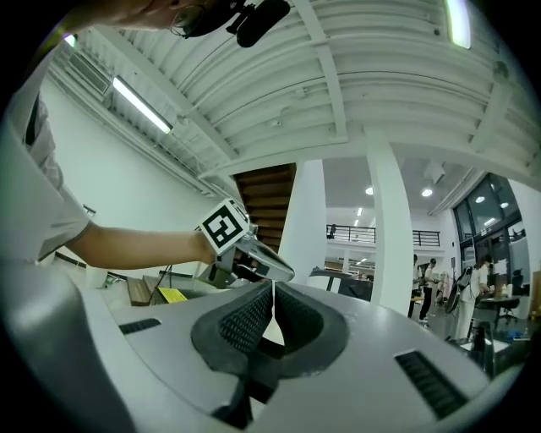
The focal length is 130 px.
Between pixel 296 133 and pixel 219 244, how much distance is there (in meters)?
2.931

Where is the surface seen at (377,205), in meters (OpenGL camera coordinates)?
(1.320, 0.173, -1.328)

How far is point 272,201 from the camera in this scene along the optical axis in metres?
3.928

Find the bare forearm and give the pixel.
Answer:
[128,244]

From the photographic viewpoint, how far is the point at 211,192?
5.054m

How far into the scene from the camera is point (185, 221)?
4.907m

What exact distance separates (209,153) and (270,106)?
8.205 ft

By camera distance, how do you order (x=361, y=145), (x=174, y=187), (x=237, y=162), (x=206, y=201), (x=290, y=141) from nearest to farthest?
(x=361, y=145)
(x=290, y=141)
(x=237, y=162)
(x=174, y=187)
(x=206, y=201)

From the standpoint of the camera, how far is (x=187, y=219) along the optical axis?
495.9 centimetres

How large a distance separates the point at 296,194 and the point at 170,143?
15.035 feet

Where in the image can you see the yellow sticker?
[172,294]

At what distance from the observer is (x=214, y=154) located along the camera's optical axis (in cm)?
354.9

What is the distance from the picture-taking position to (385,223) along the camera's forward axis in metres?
1.068

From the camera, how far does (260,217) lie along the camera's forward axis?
175.64 inches

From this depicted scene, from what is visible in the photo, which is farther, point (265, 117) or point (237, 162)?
point (237, 162)

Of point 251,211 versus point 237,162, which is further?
point 251,211

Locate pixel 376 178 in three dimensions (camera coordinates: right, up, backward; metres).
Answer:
(1.382, 0.541, -1.367)

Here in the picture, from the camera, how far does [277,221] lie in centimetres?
429.1

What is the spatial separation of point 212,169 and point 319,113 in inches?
133.12
